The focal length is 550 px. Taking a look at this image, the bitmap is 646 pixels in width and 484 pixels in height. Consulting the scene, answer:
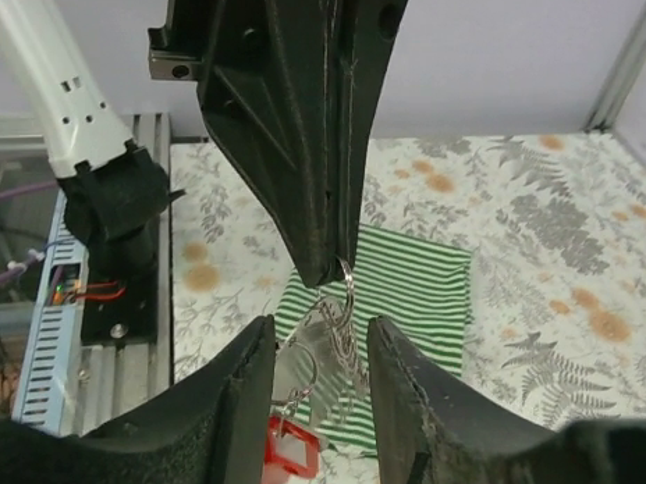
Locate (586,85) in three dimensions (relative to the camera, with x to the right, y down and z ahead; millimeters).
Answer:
(440, -261, 909)

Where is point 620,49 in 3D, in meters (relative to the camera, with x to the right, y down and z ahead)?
(0.474, -0.308, 0.869)

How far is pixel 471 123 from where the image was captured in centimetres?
91.8

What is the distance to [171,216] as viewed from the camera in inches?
25.68

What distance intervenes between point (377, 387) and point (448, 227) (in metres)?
0.59

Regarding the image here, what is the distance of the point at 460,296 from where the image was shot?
58.0cm

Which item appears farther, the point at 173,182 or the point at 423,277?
the point at 173,182

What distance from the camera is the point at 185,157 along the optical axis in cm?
73.7

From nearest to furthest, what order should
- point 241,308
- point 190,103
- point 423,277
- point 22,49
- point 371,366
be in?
point 371,366, point 22,49, point 241,308, point 423,277, point 190,103

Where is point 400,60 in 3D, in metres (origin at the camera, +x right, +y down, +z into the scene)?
(0.115, -0.269, 0.815)

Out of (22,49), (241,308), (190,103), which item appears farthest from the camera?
(190,103)

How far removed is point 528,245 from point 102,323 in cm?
50.0

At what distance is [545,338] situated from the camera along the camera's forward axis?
1.889 ft

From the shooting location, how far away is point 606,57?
2.870ft

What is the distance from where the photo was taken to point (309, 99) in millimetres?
156

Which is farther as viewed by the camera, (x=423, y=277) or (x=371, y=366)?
(x=423, y=277)

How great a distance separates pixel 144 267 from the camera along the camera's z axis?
56.4 centimetres

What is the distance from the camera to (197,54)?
19.3 cm

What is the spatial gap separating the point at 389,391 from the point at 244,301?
1.575 feet

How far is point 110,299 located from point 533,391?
16.87 inches

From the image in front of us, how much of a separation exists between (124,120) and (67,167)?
357mm

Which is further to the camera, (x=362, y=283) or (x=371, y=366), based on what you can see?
(x=362, y=283)

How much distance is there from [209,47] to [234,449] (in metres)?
0.14
